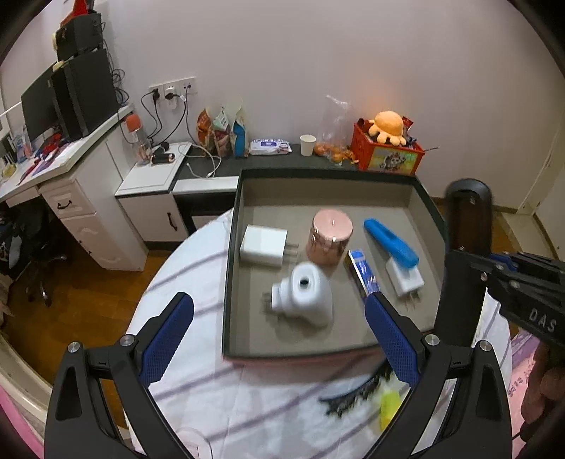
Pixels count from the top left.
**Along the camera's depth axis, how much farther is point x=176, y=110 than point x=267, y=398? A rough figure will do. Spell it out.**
six hundred ninety-nine millimetres

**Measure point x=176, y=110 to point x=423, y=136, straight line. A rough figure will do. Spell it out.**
one thousand three hundred sixty millimetres

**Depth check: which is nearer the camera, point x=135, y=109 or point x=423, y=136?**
point x=135, y=109

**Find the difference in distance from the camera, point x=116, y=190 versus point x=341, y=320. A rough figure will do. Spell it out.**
five hundred seventy-three millimetres

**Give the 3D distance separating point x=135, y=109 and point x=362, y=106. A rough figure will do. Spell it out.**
one thousand one hundred sixty millimetres

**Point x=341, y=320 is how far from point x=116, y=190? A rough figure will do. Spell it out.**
one thousand thirty-two millimetres

